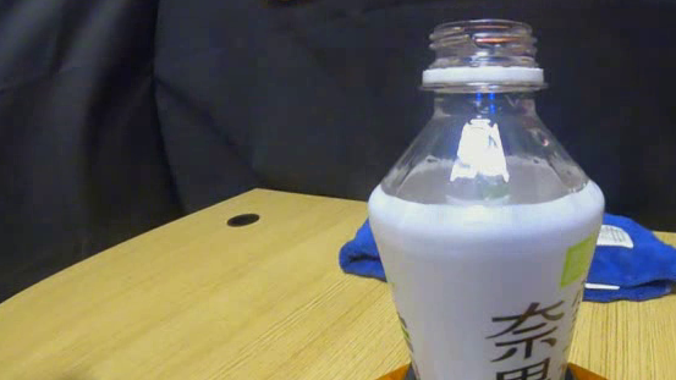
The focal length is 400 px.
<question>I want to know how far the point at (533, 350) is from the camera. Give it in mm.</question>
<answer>75 millimeters.</answer>
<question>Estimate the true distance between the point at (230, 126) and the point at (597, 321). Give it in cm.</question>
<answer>67.3 centimeters.</answer>
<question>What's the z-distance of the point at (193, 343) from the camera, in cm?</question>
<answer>29.8 centimeters.</answer>
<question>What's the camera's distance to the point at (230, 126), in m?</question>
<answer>0.714 meters.</answer>
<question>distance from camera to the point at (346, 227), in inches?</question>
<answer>19.4 inches.</answer>
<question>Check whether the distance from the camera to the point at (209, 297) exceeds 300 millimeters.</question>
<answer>Yes.</answer>
